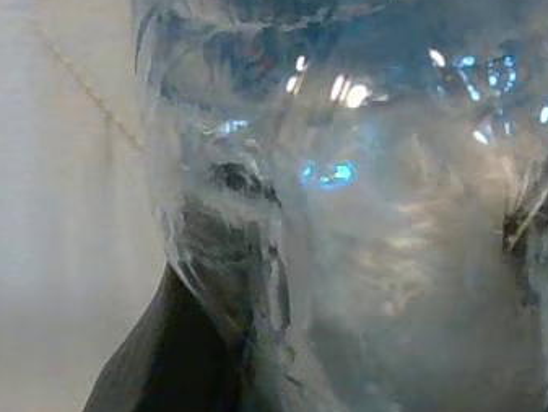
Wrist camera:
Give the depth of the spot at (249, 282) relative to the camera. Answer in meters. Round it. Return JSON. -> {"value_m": 0.07}
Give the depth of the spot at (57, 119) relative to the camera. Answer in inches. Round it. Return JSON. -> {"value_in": 5}
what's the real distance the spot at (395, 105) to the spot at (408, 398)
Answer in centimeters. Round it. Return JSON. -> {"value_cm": 3}
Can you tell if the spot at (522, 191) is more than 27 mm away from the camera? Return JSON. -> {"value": true}
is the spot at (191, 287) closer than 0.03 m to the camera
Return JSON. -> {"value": false}
